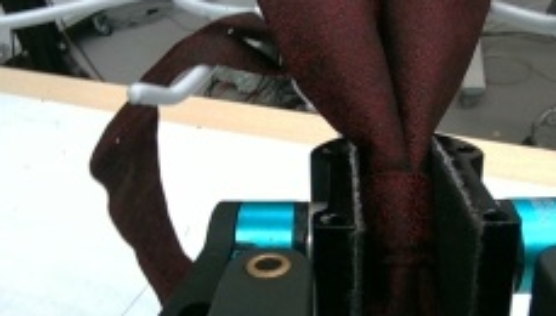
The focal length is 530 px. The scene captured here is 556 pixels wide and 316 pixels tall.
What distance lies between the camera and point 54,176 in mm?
456

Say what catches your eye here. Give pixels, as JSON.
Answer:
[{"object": "dark red fabric band", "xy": [375, 18]}]

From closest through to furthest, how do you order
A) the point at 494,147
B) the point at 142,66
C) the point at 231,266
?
the point at 231,266
the point at 494,147
the point at 142,66

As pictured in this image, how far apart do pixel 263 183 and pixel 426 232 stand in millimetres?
313

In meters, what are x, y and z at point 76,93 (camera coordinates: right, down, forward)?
(-0.214, -0.069, 0.595)

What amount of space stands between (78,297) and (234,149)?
0.535 ft

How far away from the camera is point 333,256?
77 millimetres

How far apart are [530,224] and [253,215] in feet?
0.142

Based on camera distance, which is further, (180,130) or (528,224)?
(180,130)

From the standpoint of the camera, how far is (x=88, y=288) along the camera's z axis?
34.9cm

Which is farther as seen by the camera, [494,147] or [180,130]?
[180,130]

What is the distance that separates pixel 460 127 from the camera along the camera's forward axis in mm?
1506

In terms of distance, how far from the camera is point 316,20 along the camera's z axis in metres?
0.096

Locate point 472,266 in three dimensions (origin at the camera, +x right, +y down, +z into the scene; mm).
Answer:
(28, 16, 74)

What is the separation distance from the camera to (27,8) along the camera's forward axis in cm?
134.8

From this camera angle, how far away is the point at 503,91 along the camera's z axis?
1621mm

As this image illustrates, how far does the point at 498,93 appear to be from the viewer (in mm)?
1618

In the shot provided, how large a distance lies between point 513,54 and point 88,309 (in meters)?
1.803
